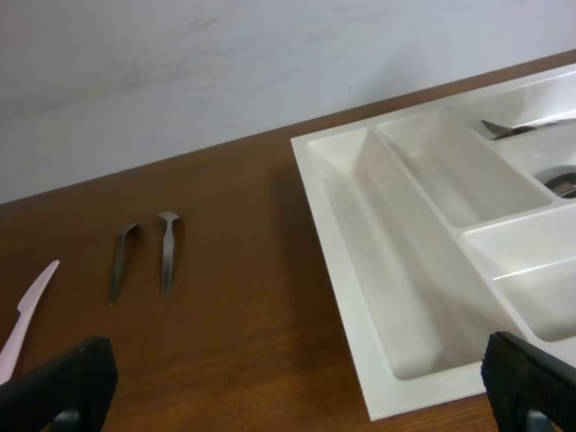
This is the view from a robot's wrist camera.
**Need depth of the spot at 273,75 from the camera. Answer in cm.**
roughly 57.7 cm

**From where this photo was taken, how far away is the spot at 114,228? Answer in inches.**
roughly 19.2 in

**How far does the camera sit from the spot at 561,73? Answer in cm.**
roughly 43.3 cm

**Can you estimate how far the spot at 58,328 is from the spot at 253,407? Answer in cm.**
roughly 22.1 cm

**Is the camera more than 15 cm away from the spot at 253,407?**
yes

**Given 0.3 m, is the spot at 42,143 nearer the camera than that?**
no

